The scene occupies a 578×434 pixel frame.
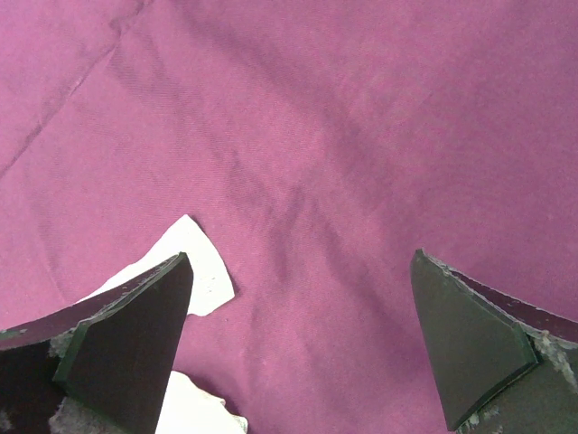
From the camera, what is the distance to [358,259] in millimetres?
215

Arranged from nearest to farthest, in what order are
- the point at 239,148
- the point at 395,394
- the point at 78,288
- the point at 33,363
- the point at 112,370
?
the point at 33,363 < the point at 112,370 < the point at 395,394 < the point at 239,148 < the point at 78,288

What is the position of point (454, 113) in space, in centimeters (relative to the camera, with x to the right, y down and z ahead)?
(8.8, -5.5, 20.2)

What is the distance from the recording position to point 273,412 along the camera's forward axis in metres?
0.226

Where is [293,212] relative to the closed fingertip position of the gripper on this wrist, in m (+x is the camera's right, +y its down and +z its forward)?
(-0.002, -0.020, 0.077)

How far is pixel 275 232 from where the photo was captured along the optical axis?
0.750 ft

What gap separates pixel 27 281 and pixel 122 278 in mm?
81

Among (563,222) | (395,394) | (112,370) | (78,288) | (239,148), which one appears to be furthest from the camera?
(78,288)

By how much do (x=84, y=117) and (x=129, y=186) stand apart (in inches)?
2.39

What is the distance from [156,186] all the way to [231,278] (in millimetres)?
77

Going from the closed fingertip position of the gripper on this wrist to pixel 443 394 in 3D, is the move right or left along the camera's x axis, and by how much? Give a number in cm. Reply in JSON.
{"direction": "right", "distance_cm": 4.2}

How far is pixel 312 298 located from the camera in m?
0.221

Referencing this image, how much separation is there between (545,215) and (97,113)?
0.910ft

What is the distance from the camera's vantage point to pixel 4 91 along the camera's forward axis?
0.292 m

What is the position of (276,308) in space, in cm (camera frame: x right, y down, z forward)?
(-0.7, 5.3, 22.7)

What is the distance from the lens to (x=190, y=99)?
0.811ft

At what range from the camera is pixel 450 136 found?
20.3 centimetres

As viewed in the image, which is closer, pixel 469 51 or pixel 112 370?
pixel 112 370

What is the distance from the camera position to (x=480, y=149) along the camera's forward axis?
19.8 cm

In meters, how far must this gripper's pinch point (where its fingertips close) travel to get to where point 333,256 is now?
0.072

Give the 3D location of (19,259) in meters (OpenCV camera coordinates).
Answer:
(-0.191, 0.030, 0.282)

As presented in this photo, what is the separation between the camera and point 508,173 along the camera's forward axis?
0.194 m

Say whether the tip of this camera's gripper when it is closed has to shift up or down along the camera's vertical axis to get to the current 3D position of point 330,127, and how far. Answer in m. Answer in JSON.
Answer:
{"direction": "up", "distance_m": 0.068}

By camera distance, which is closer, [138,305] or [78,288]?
[138,305]

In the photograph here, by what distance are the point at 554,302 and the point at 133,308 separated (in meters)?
0.192

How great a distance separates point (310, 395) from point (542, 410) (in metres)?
0.170

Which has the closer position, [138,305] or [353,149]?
[138,305]
